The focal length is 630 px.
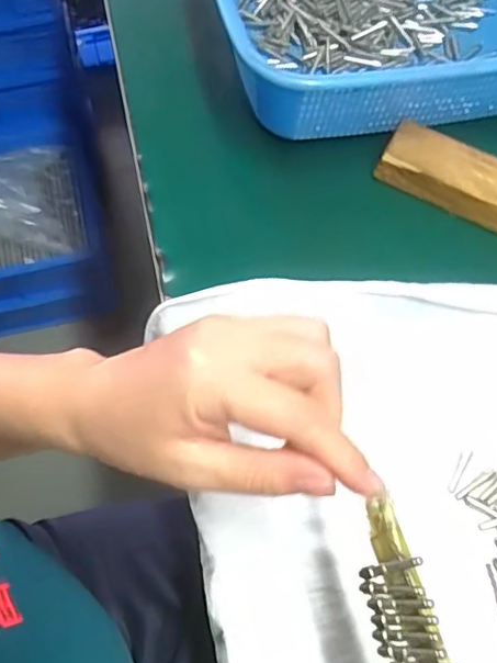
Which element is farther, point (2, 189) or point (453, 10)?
point (2, 189)

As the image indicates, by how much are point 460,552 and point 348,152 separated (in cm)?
28.6

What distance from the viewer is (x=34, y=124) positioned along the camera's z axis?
1.199 metres

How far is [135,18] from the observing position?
20.58 inches

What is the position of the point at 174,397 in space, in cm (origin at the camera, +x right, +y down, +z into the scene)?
(-2.7, 2.5, 22.7)

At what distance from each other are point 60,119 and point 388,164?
914 mm

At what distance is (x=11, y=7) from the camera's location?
98.5 centimetres

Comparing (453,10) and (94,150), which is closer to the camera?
(453,10)

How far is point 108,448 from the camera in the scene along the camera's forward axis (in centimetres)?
25.1

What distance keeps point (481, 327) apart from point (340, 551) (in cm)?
17.2

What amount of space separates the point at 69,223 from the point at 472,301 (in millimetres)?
849

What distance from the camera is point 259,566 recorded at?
1.100 feet

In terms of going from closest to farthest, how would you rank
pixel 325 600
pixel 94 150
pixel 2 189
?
pixel 325 600
pixel 2 189
pixel 94 150

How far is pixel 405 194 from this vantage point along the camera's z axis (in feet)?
1.515

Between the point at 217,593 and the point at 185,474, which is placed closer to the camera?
the point at 185,474

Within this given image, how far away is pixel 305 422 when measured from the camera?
22.2 cm

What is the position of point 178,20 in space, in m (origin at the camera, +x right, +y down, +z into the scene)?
(-0.058, -0.251, 0.525)

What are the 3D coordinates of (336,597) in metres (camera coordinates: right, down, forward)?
(0.047, 0.143, 0.330)

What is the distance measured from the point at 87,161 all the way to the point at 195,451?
3.484ft

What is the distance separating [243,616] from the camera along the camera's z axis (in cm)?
32.6

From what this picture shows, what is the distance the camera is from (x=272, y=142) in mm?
483

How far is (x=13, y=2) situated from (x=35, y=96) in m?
0.179

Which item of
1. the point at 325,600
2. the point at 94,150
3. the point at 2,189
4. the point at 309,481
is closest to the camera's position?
the point at 309,481
